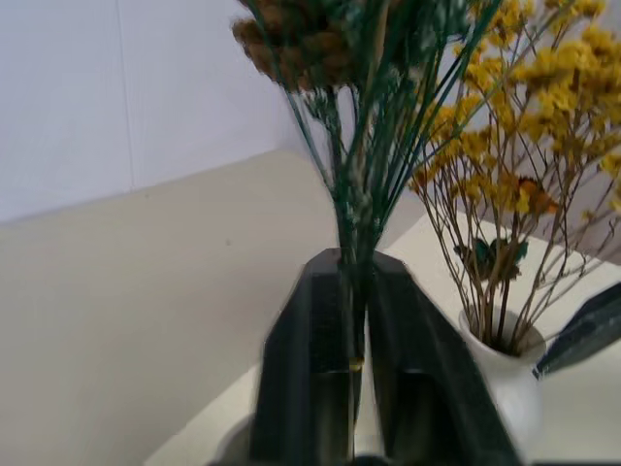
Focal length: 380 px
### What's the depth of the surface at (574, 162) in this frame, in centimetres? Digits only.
16.5

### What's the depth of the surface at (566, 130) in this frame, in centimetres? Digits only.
15.7

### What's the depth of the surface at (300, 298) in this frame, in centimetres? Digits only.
7.6

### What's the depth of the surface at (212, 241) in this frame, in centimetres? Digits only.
51.3

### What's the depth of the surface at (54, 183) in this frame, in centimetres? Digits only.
49.4

